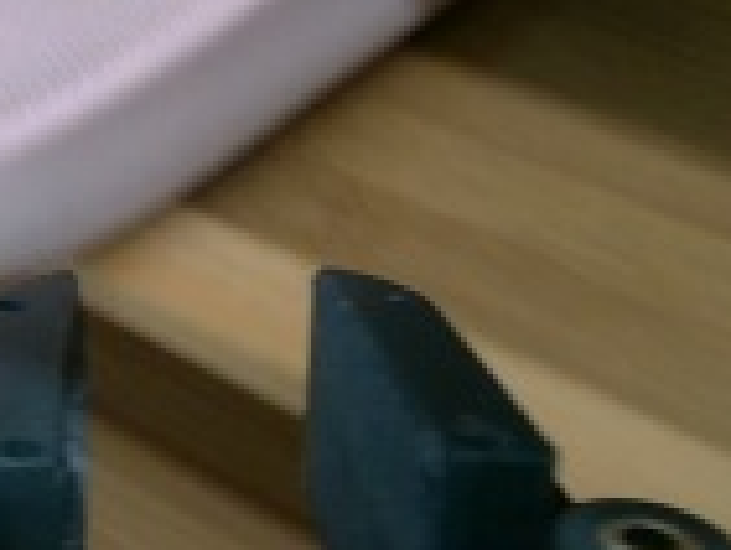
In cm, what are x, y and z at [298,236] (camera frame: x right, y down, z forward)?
(-1.2, -0.7, 19.1)

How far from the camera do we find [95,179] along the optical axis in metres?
0.172

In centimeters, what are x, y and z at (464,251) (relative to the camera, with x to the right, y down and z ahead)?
(1.5, -0.4, 19.4)

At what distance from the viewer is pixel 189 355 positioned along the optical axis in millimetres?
177

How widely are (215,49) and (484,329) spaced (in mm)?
61

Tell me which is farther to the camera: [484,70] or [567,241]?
[484,70]

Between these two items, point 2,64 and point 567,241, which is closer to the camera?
point 2,64

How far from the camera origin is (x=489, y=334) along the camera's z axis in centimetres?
18.3

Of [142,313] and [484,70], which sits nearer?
[142,313]

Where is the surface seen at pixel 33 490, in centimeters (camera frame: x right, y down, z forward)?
(-2.2, 1.5, 7.3)

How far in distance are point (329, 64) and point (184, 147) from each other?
0.035 m

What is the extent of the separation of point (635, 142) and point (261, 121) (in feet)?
0.224

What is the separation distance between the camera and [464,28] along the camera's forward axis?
0.772ft

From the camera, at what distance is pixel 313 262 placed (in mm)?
188

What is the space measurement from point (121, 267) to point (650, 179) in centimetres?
9.4

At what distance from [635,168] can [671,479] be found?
0.215 ft

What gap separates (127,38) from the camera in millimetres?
179

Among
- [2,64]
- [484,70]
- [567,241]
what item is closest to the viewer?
[2,64]

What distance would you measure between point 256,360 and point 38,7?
0.069 meters

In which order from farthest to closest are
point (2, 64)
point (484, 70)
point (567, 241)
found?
point (484, 70)
point (567, 241)
point (2, 64)

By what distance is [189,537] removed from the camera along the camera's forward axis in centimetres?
34.7

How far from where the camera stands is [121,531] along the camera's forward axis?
0.344m

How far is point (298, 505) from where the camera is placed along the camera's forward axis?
0.361 meters
